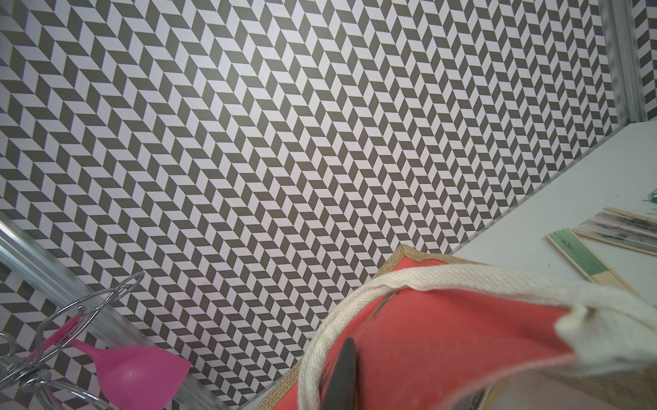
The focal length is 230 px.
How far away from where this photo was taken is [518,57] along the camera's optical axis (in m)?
0.479

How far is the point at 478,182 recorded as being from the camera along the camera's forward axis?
52.9 centimetres

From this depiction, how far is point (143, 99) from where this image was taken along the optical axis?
37.1 cm

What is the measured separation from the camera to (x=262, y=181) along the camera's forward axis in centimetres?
43.5

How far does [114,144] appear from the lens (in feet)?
1.235

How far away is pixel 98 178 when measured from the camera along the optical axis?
38.2 cm

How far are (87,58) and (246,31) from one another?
0.770 ft

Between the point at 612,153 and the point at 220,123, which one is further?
the point at 612,153

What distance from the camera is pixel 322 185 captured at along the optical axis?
46.0 centimetres

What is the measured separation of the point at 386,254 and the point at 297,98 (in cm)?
35.0

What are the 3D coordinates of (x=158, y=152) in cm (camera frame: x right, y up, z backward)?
(-32.0, 10.6, -39.1)

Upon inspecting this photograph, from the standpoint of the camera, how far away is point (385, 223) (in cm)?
50.5

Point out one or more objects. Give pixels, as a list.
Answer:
- cream handle [391,279]

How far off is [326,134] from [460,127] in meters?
0.287

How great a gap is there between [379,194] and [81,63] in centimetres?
52.0

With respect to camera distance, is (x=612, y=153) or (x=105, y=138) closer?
(x=105, y=138)

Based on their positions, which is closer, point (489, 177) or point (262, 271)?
point (262, 271)

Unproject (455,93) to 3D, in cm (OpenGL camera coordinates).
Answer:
(22.6, 24.1, -47.2)
